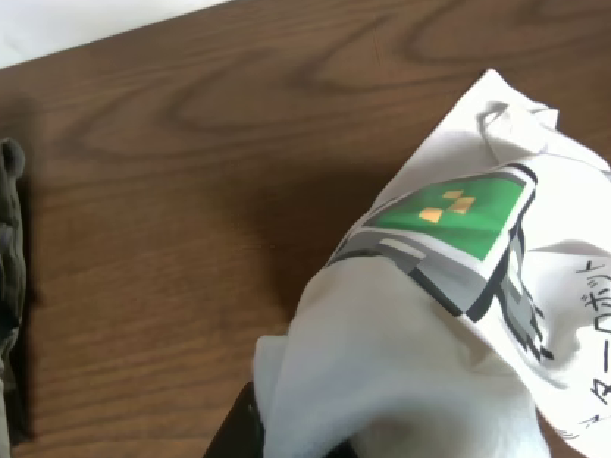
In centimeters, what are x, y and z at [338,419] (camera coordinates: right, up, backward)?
(0.5, -3.0, -7.5)

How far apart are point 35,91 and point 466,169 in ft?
1.200

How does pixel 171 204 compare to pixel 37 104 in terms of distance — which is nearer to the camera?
pixel 171 204

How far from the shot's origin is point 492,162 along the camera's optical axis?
36.3 centimetres

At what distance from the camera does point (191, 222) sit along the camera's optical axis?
14.03 inches

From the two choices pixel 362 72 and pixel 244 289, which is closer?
pixel 244 289

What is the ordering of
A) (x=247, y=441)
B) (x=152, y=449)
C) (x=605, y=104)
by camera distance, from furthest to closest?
1. (x=605, y=104)
2. (x=152, y=449)
3. (x=247, y=441)

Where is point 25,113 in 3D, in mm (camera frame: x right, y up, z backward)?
(-241, 99, -398)

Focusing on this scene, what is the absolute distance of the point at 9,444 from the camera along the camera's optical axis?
0.276 meters

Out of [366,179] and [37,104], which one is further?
[37,104]

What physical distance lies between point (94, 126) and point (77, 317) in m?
0.160

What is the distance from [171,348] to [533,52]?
0.367 metres

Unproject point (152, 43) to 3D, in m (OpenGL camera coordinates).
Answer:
(-0.136, 0.165, -0.418)

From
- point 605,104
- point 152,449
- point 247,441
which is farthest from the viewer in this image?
point 605,104

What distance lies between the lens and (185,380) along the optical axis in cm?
31.6

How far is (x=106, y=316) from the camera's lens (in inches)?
13.11

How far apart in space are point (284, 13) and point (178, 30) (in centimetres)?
9.5

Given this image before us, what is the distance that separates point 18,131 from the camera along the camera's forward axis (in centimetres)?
39.1

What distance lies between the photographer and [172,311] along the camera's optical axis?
1.092 ft

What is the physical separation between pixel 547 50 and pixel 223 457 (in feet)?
1.412

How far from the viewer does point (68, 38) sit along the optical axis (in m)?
0.411

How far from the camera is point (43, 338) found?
32.8 centimetres

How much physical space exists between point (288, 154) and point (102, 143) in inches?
6.08
